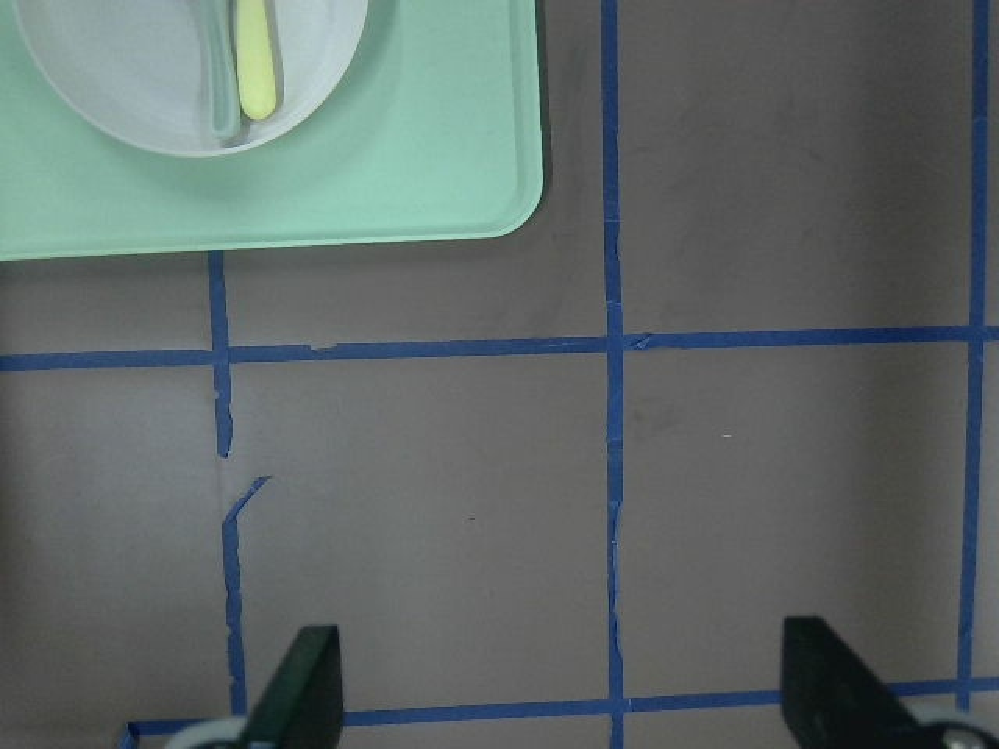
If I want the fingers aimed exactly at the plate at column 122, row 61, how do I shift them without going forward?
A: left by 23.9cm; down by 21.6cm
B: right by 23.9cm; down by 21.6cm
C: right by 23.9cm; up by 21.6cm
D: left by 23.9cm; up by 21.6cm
D
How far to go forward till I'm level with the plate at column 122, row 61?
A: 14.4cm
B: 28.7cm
B
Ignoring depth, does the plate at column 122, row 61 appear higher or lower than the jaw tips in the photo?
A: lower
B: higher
B
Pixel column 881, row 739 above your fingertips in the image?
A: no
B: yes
A
